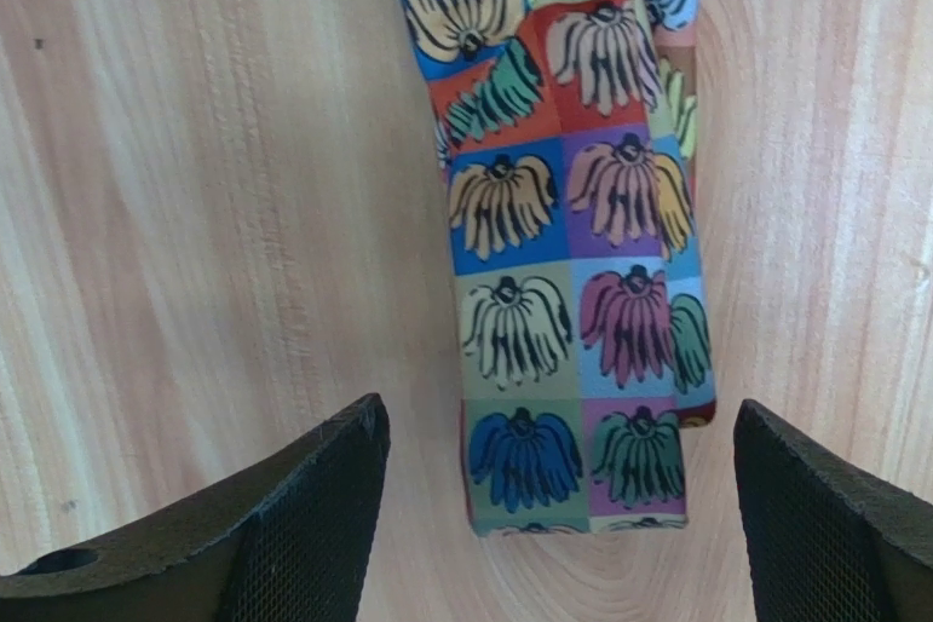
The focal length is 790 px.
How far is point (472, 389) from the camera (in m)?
0.13
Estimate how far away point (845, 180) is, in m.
0.15
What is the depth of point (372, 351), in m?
0.16
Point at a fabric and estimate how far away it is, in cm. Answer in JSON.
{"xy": [556, 61], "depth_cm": 12.1}
